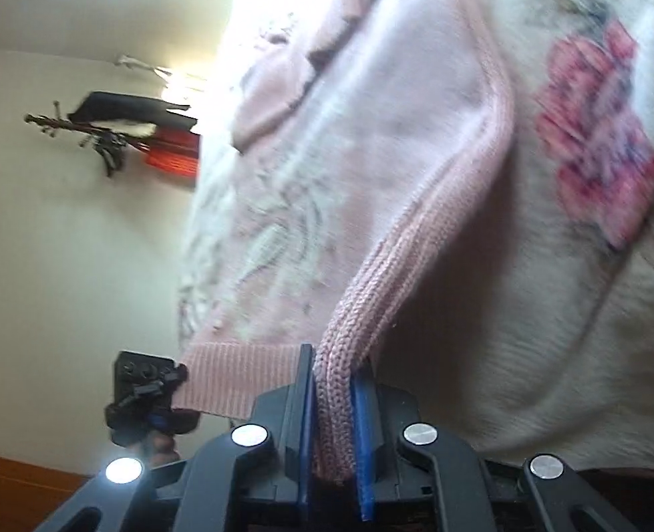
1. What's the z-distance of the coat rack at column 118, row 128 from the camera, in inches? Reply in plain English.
The range from the camera to the coat rack at column 118, row 128 is 84.4 inches.
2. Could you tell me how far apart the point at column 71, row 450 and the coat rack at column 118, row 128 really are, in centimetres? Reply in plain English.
The distance from the point at column 71, row 450 to the coat rack at column 118, row 128 is 199.5 centimetres.
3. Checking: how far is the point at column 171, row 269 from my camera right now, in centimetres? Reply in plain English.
The estimated depth of the point at column 171, row 269 from the camera is 254.0 centimetres.
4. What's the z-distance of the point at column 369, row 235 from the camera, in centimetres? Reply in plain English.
In this image, the depth of the point at column 369, row 235 is roughly 28.1 centimetres.
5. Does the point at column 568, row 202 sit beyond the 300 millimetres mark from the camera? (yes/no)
No.
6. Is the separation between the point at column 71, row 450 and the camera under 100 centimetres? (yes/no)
No.
